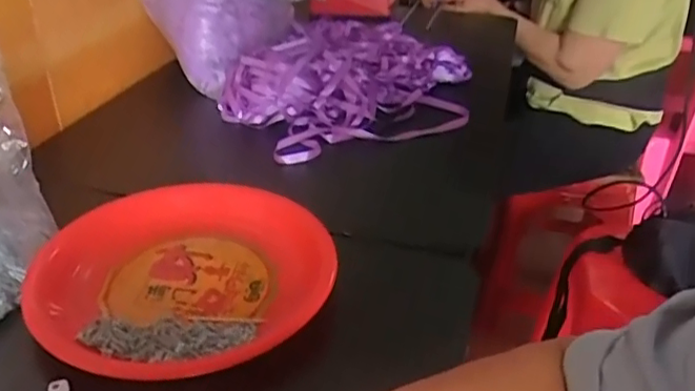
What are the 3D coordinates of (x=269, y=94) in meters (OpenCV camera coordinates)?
(-0.090, -0.117, 0.721)

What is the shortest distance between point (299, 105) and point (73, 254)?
1.098ft

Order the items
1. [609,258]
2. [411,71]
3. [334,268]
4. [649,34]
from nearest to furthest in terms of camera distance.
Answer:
[334,268], [411,71], [609,258], [649,34]

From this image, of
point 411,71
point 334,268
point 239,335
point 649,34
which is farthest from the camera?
point 649,34

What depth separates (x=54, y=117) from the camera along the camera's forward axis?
72.4 centimetres

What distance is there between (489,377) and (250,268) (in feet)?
0.791

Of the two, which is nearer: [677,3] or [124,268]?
[124,268]

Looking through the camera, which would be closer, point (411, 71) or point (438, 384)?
point (438, 384)

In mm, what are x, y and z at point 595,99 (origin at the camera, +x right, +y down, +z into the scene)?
(456, -177, 1154)

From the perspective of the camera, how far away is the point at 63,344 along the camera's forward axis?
0.411 meters

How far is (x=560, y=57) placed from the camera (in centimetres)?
102.3

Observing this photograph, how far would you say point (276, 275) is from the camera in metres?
0.512

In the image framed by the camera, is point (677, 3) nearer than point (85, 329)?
No

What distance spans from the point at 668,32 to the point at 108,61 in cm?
97.8

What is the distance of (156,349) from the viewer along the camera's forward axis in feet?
1.414

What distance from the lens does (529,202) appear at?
4.153 feet

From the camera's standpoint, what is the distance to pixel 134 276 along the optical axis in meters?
0.496

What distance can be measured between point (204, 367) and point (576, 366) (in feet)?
0.737

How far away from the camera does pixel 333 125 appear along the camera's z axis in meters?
0.731

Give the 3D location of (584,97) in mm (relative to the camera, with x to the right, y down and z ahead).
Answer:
(441, -183, 1168)

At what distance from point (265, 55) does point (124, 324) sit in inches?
15.93

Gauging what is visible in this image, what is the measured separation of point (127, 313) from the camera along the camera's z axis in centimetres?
46.7

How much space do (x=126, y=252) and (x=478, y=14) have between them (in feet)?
2.755
